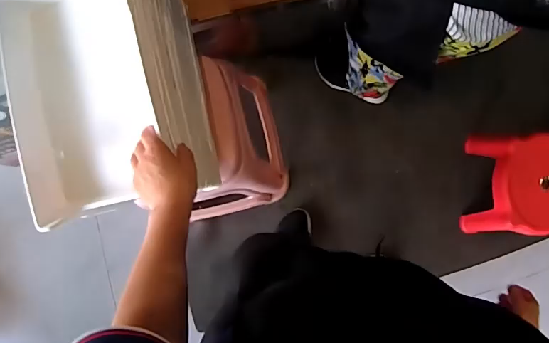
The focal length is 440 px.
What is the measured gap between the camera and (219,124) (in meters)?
0.901

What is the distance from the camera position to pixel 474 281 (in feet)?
4.355

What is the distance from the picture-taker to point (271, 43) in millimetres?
1534

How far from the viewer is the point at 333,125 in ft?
4.606

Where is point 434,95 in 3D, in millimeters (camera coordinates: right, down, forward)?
(493, -226, 1268)

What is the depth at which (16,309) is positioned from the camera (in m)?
1.577

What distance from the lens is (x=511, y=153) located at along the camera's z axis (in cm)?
105.9

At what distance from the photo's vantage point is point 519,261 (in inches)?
52.23

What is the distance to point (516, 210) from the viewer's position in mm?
1070

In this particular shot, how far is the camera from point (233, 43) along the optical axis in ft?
4.058
